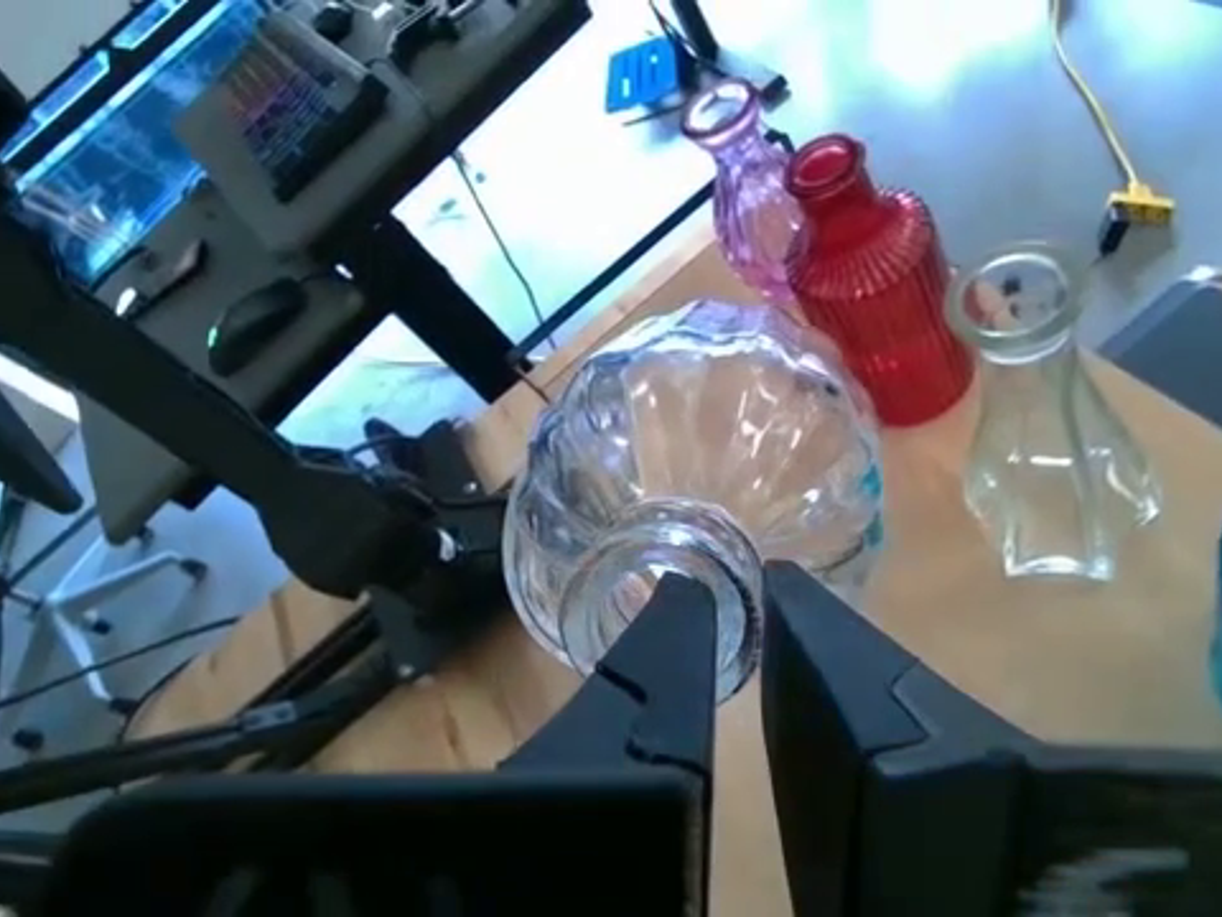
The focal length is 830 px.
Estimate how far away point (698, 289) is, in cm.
47.6
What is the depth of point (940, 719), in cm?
6.6
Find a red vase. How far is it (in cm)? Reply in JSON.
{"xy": [869, 271], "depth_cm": 29.9}
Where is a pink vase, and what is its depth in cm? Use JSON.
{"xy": [754, 207], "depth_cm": 38.6}
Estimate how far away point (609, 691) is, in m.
0.07
